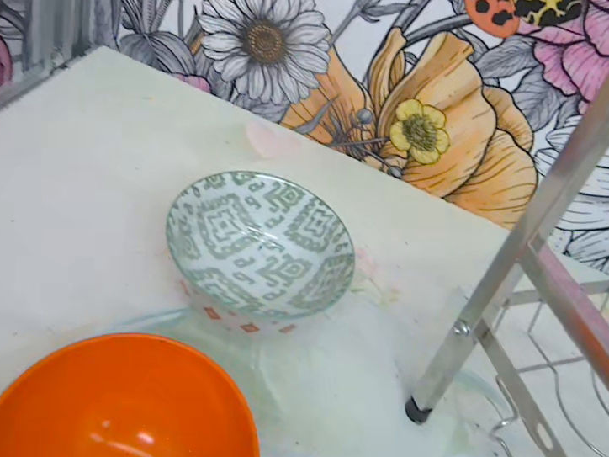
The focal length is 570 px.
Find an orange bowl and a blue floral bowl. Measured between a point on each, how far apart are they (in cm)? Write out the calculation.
Orange bowl: pixel (120, 427), depth ≈ 27.1 cm
Blue floral bowl: pixel (260, 245), depth ≈ 40.3 cm
Difference across the image ≈ 8.6 cm
Depth difference = 40.3 − 27.1 = 13.2 cm
Total distance = √(difference across the image² + depth difference²) = √(8.6² + 13.2²) = 15.8 cm
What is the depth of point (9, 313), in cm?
32.4
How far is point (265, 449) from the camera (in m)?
0.32
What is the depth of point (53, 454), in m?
0.25
